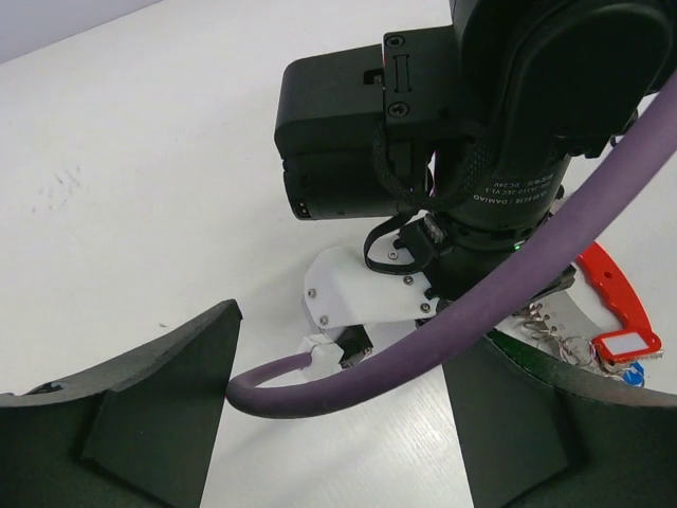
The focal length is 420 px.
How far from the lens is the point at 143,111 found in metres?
0.448

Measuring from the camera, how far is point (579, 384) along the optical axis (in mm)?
74

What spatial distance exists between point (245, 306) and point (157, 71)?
1.058 ft

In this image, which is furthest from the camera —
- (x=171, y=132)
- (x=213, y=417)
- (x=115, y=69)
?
(x=115, y=69)

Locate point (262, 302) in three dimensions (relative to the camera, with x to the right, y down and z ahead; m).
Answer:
(-0.064, 0.034, 0.339)

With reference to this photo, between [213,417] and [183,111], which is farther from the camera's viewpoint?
[183,111]

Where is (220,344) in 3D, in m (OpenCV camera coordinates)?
(-0.037, 0.026, 0.126)

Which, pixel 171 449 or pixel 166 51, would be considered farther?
pixel 166 51

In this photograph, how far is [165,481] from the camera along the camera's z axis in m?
0.089

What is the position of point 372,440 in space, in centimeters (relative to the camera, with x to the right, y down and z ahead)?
(2.2, 12.5, 28.8)

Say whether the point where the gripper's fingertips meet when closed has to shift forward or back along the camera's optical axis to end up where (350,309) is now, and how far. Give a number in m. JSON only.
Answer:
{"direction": "forward", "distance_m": 0.067}

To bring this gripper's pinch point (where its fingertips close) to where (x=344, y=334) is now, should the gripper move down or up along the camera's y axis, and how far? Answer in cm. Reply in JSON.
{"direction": "down", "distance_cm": 2.3}

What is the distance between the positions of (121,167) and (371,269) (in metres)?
0.316

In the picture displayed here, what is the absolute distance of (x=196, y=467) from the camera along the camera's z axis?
107mm

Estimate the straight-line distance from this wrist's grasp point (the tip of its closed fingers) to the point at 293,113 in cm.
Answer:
7.3

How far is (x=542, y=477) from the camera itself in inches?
2.83

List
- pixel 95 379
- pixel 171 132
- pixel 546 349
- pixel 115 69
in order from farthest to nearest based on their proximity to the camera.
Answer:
pixel 115 69 > pixel 171 132 > pixel 546 349 > pixel 95 379

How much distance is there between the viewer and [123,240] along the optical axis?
0.374 meters

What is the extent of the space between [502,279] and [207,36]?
0.543 metres

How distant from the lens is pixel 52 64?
1.611 ft

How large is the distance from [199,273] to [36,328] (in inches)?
5.46

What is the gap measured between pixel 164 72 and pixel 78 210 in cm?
19.5

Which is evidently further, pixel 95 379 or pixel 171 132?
pixel 171 132

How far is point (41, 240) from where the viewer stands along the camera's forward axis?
377 millimetres

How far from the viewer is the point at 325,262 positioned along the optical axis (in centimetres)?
23.2

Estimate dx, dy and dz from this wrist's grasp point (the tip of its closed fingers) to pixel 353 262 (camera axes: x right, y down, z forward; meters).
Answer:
(0.009, -0.016, 0.081)
